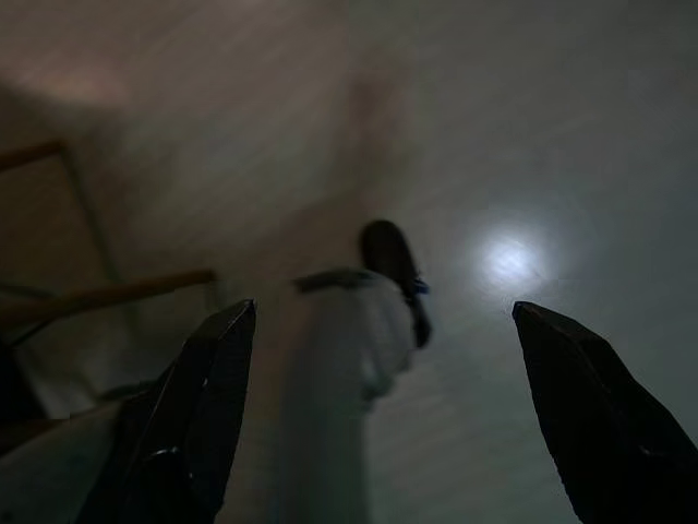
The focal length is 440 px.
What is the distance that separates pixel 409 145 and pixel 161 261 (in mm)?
441

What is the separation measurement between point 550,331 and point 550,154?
0.525 m

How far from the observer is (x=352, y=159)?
23.69 inches

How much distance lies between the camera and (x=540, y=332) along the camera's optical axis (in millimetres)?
97

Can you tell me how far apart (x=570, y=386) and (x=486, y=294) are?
0.522 m

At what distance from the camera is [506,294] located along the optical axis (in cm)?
58.0

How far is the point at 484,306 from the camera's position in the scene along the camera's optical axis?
0.588 m

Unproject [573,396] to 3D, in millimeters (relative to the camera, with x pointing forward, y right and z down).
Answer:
(83, 42, 26)

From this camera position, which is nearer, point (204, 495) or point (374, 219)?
point (204, 495)

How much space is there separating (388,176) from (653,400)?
1.765ft

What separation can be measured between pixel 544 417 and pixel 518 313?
2.8cm

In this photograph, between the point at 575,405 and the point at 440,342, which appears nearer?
the point at 575,405

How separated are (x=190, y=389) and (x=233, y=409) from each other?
0.020m

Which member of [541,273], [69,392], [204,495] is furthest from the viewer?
[69,392]

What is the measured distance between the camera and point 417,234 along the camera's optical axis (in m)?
0.596

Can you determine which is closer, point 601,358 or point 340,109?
point 601,358

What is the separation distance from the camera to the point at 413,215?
0.594m

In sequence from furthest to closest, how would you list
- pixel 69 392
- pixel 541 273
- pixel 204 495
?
1. pixel 69 392
2. pixel 541 273
3. pixel 204 495

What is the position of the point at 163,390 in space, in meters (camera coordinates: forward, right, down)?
(0.075, -0.032, 0.023)

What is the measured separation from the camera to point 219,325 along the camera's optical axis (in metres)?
0.094

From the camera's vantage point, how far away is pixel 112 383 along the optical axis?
30.50 inches

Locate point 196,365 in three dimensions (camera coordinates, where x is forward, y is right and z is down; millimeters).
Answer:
(79, -27, 19)

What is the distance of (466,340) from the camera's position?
0.597m
